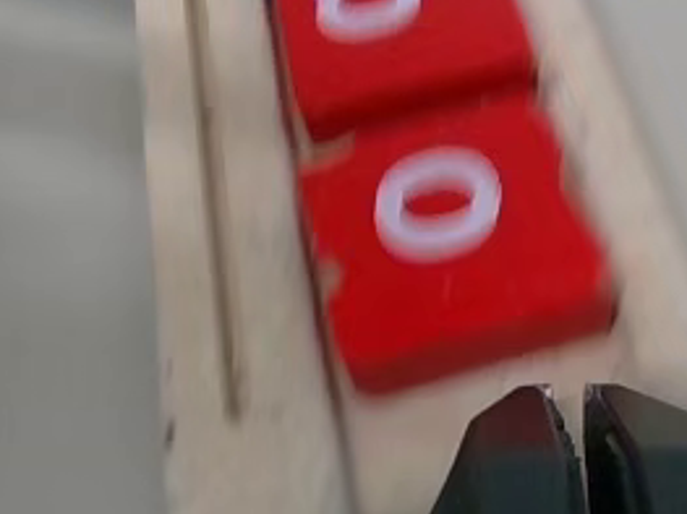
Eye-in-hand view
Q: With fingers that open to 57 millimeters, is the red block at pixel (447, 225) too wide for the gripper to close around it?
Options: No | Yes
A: No
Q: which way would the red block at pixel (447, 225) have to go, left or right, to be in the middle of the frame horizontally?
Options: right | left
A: left
